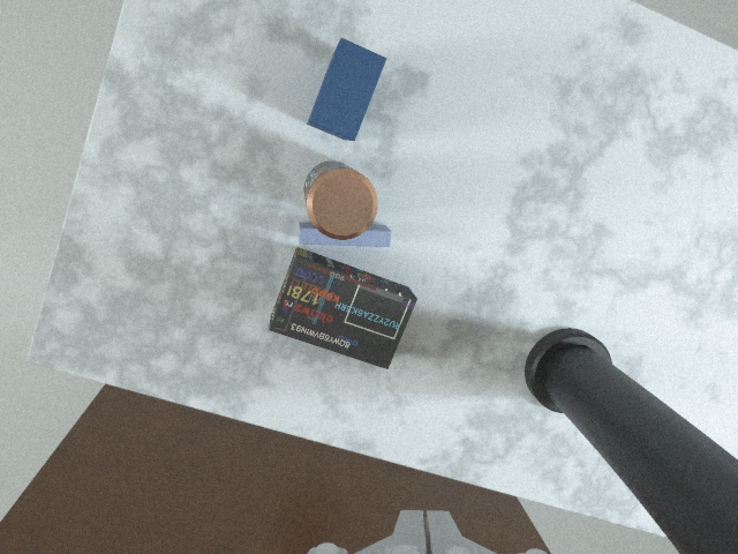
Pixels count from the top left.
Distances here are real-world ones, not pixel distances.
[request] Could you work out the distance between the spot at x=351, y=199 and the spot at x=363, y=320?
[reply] 6 inches
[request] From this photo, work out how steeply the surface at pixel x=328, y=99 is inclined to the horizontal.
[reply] 0 deg
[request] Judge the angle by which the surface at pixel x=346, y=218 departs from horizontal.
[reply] 0 deg
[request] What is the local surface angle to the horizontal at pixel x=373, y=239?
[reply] 1 deg
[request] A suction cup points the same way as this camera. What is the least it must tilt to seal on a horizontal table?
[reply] 15 deg
